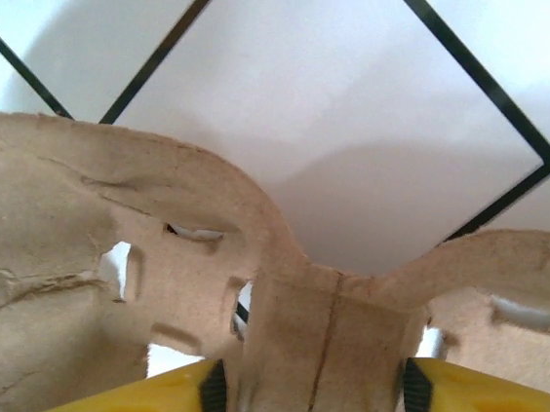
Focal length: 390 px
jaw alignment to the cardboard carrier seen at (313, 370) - 0.0 centimeters left, then 0.5 centimeters up
